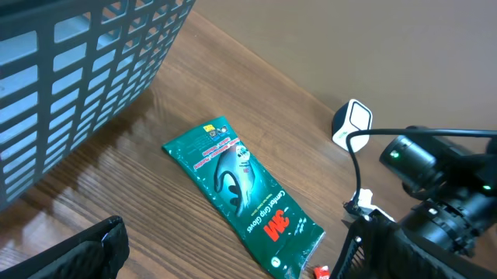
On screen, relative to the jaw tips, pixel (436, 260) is lower.
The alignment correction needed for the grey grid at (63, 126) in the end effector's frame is 0.181 meters left and 0.023 meters down.
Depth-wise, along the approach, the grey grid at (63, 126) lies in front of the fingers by 0.153 meters.
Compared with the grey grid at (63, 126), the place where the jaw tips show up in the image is lower.
